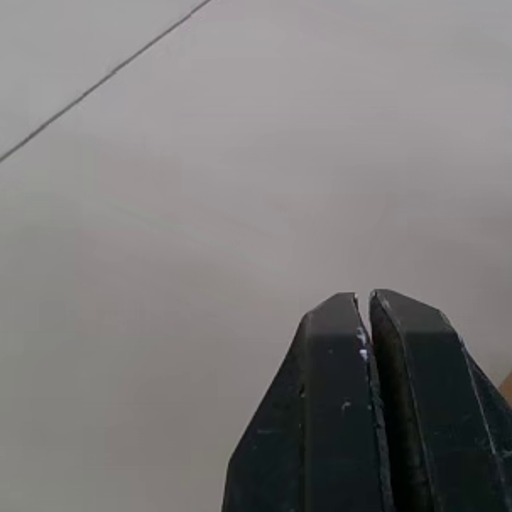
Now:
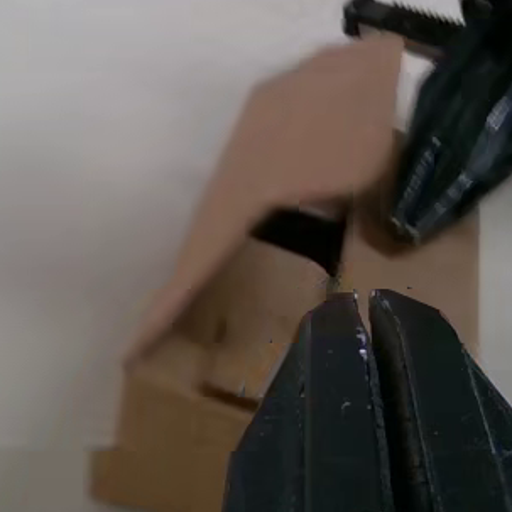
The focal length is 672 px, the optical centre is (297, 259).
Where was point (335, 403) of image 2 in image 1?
on the gripper
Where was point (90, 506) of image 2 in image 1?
out of view
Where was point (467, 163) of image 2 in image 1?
moved
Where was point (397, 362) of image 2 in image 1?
on the gripper
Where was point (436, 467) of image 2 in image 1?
on the gripper
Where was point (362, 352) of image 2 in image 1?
on the gripper
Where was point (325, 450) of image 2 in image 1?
on the gripper
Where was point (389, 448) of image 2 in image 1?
on the gripper
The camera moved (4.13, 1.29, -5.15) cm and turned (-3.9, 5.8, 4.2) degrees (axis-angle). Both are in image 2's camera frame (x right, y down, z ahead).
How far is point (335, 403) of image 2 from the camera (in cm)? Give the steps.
Same point in image 1: it moves with the camera, so can't triangulate
Estimated depth ≈ 6.7 cm
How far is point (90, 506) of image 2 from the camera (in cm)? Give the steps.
Same point in image 1: out of view, so can't triangulate
Estimated depth ≈ 15.1 cm
